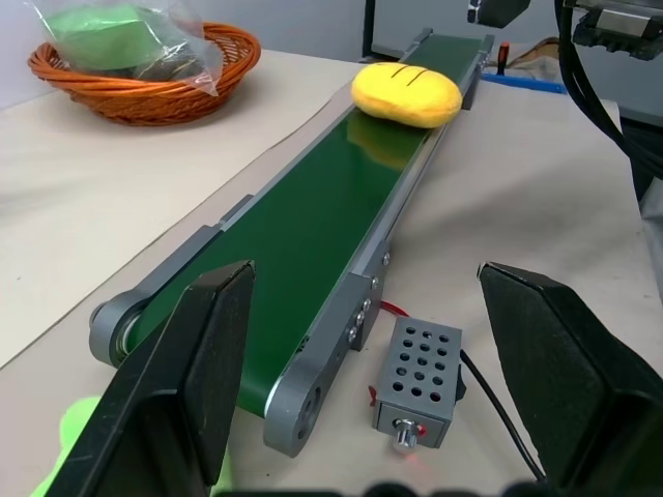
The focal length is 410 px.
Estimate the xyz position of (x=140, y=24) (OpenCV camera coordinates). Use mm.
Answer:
(-210, -248, 441)

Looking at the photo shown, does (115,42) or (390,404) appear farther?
(115,42)

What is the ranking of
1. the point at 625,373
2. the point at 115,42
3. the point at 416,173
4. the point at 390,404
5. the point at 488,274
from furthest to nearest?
the point at 115,42 → the point at 416,173 → the point at 390,404 → the point at 488,274 → the point at 625,373

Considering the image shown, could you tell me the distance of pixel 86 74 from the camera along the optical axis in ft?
1.46

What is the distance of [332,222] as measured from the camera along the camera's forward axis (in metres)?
0.25

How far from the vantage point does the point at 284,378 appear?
16.8cm

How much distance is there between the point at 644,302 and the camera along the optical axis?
0.967 ft

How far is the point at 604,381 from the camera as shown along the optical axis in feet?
0.20

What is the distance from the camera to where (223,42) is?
1.967ft

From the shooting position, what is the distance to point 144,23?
17.48 inches

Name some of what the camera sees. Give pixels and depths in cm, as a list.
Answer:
- yellow plush toy (406, 93): 34.9 cm

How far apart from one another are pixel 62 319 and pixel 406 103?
1.019ft

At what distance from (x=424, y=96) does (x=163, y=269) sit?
0.836 feet

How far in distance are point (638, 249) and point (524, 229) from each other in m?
0.09

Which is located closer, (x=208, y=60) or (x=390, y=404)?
(x=390, y=404)

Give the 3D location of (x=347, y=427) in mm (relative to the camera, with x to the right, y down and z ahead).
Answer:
(8, 97, 221)

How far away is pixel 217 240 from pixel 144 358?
0.17 meters

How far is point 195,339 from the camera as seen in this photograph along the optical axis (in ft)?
0.21
